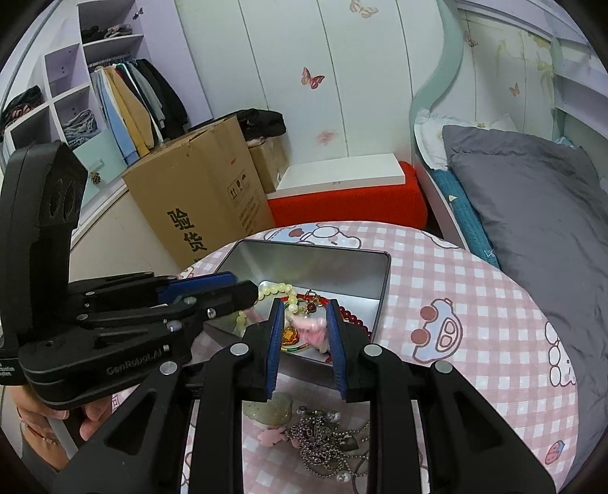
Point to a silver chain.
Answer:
[327,445]

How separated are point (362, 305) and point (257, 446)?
158 mm

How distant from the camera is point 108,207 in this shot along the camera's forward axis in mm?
692

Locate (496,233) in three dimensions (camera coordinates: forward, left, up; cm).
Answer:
(50.2, -55.4, 4.1)

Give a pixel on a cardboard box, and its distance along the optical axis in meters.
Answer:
(198,197), 0.738 meters

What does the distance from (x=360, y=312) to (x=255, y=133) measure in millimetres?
1012

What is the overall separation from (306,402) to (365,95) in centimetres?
128.8

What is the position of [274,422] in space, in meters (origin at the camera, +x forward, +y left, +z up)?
(0.146, 0.023, -0.138)

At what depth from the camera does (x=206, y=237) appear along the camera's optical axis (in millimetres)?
870

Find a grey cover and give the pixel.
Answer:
(532,212)

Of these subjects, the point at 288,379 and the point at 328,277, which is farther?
the point at 328,277

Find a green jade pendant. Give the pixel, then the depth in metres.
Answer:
(272, 410), 0.155 metres

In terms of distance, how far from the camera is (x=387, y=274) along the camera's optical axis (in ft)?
0.51

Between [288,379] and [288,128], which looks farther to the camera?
[288,128]

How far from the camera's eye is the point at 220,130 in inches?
28.70

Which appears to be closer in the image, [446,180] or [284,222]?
[446,180]

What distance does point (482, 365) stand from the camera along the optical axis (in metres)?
0.13

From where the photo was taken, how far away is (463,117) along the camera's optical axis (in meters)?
0.93

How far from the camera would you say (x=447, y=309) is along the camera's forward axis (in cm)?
18.4

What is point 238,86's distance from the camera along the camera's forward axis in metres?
1.04

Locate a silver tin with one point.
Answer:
(382,293)

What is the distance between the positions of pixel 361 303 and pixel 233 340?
12.2 cm
